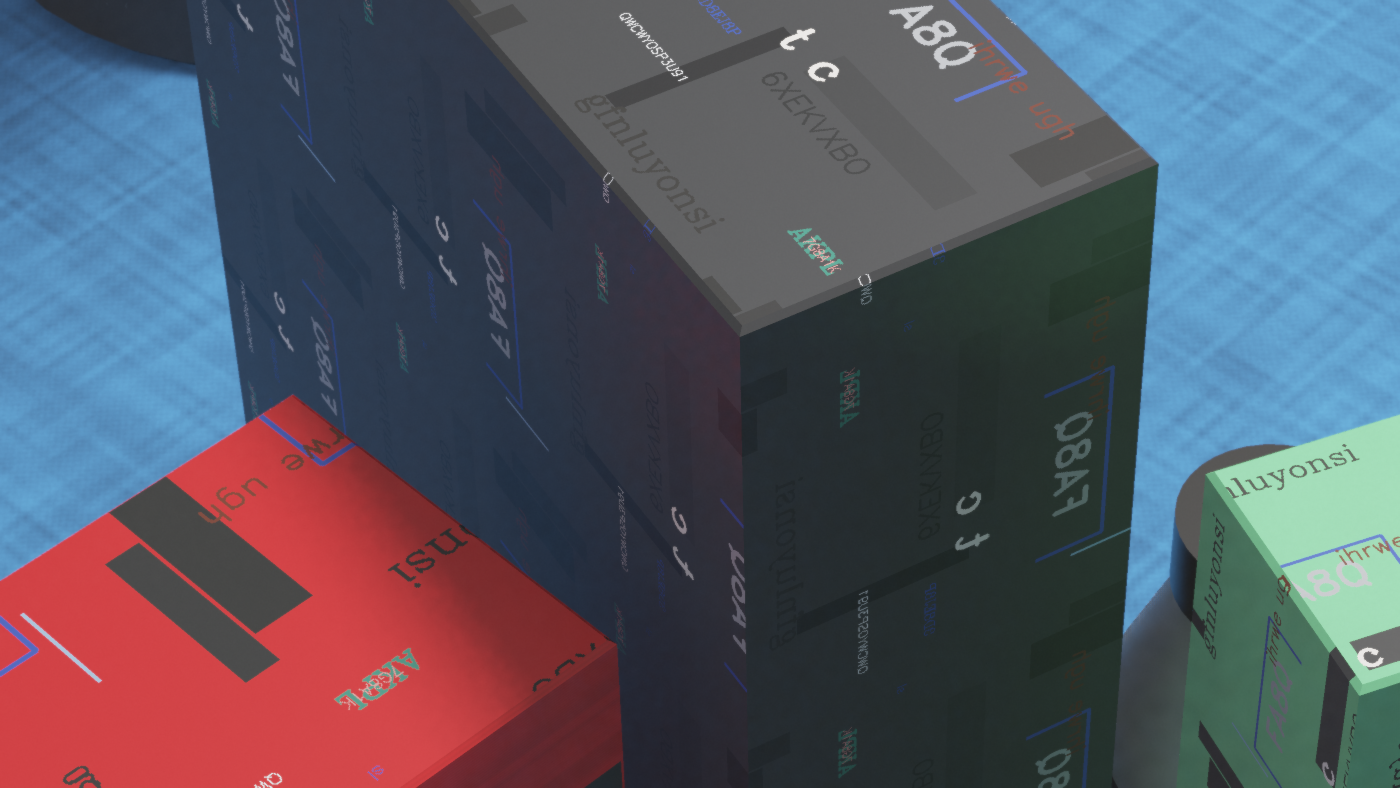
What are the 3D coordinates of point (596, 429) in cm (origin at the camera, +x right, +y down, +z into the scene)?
(-1.3, 0.5, 51.4)

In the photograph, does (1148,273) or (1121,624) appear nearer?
(1148,273)

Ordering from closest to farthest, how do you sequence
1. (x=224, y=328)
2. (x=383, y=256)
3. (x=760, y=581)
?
1. (x=760, y=581)
2. (x=383, y=256)
3. (x=224, y=328)

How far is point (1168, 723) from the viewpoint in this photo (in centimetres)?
58.7

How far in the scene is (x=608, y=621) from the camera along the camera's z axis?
53.9cm

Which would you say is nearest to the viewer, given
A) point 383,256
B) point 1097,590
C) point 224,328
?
point 1097,590

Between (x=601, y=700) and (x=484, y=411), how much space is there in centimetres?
6.7

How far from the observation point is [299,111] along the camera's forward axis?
22.74 inches

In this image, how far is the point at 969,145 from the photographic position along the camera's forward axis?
18.92 inches

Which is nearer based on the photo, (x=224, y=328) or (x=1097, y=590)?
(x=1097, y=590)

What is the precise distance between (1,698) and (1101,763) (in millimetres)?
155

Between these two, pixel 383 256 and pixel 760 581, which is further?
pixel 383 256

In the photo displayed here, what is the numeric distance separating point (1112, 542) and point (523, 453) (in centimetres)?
8.2

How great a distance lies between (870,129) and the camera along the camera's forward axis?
0.483 metres

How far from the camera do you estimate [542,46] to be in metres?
0.496

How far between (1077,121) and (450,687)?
102mm

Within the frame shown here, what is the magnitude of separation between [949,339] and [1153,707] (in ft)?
0.418

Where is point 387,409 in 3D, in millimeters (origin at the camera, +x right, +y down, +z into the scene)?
(-46, 2, 594)

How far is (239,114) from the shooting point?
606 mm

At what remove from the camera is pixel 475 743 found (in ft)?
1.586

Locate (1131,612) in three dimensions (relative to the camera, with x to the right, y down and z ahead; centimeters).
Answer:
(7.8, 4.0, 72.7)

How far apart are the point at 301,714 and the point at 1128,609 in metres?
0.272

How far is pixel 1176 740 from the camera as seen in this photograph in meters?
0.586
